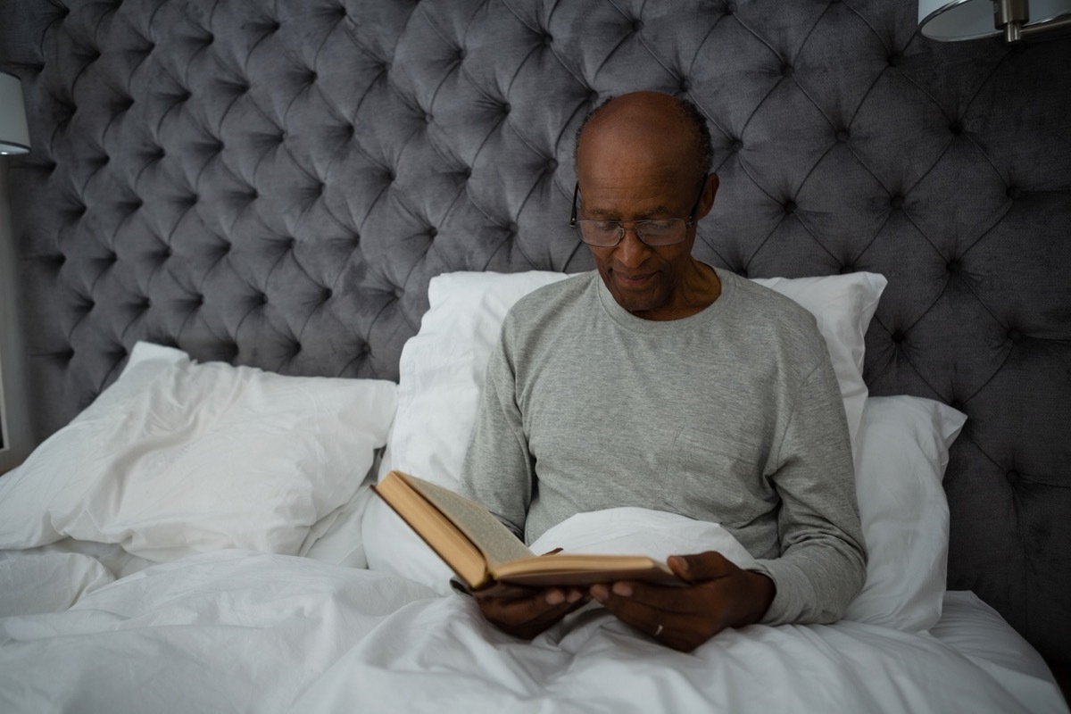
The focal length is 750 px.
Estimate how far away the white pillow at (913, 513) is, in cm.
106.1
